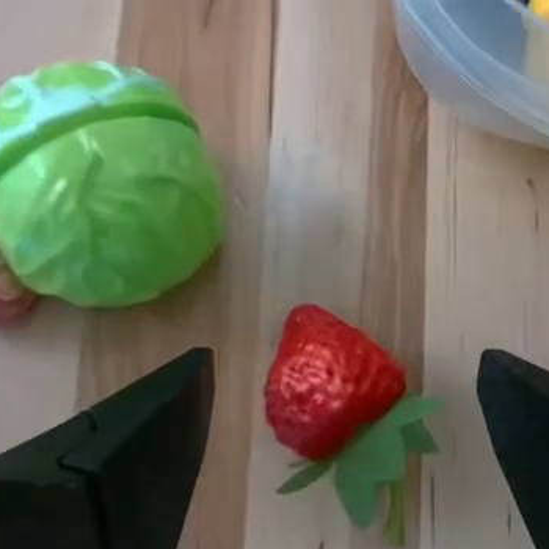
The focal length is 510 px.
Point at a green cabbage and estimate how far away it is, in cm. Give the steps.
Location: (96, 204)
Opposite edges: (49, 65), (135, 303)
Size in pixels = √((135 − 49)² + (303 − 65)²) = 253 px
Real size ≈ 4.8 cm
Depth = focal length × real size / size in pixels = 510 × 4.8 / 253 = 9.7 cm
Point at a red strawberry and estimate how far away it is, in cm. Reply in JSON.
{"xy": [331, 385], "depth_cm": 9.9}
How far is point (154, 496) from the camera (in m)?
0.074
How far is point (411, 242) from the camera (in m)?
0.134
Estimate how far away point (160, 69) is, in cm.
13.4
